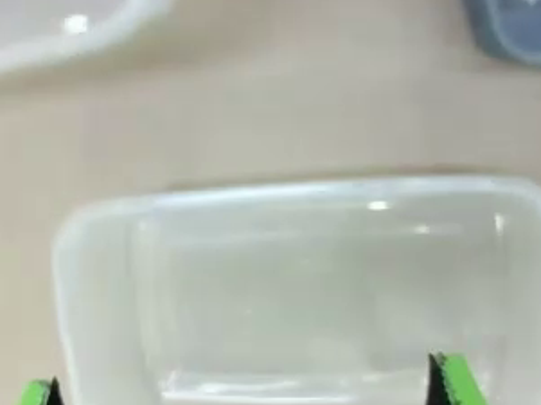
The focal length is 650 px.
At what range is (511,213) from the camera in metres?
0.46

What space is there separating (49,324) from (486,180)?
36.6 centimetres

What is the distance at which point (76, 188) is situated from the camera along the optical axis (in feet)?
1.61

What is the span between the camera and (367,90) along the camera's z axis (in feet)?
1.49

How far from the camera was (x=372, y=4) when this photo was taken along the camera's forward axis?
0.44 meters

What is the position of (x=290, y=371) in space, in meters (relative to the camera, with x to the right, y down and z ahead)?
(0.016, 0.132, 0.501)

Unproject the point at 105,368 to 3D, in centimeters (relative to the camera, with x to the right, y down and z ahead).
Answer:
(-13.7, 13.8, 52.0)

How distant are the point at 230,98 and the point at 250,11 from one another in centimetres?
6.4

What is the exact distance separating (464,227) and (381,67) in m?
0.13

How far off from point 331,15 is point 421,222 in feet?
0.53

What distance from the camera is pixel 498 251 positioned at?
464mm

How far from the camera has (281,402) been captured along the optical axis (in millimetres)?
506

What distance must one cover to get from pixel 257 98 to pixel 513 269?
0.23 metres

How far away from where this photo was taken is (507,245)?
18.23 inches

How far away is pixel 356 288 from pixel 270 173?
0.351ft

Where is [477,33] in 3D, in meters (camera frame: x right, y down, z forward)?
(0.146, -0.119, 0.434)

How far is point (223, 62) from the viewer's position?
0.46 m

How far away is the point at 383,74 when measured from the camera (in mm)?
451
